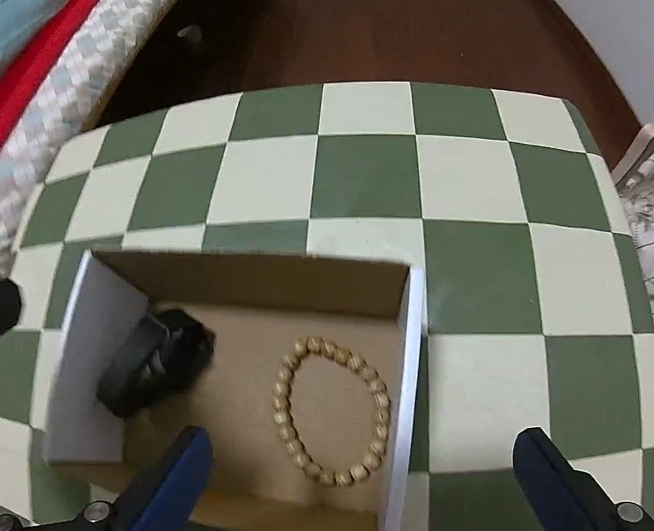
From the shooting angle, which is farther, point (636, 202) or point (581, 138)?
point (636, 202)

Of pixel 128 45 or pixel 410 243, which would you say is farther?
pixel 128 45

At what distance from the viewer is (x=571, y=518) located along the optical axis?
0.193 feet

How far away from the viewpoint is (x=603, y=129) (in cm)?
84.7

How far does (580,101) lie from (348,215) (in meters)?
1.086

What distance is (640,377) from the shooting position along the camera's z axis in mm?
184

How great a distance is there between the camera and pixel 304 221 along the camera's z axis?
0.257m

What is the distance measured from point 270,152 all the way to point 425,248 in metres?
0.140

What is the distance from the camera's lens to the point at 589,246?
227mm

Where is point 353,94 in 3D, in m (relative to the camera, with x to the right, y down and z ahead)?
(0.020, -0.149, 0.308)

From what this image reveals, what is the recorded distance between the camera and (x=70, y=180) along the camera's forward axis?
0.318 meters

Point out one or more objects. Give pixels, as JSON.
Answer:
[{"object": "beaded bracelet", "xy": [331, 408]}]

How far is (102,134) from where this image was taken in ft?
1.113

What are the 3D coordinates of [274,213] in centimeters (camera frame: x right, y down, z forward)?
(-3.6, -3.6, 26.3)

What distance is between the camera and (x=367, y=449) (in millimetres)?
190

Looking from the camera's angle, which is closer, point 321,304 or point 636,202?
point 321,304

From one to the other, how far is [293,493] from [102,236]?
0.802 ft

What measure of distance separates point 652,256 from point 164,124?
68.8 centimetres
